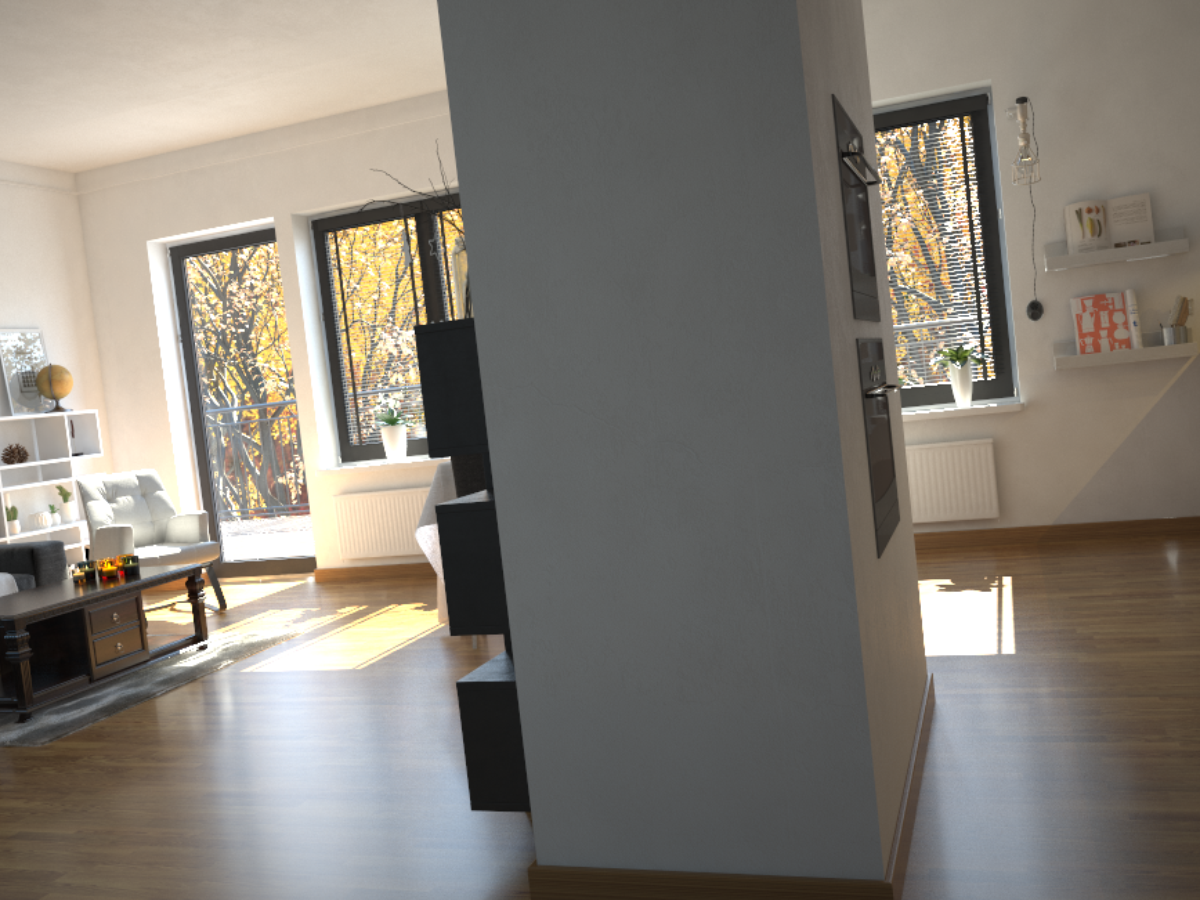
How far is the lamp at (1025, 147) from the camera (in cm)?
578.8
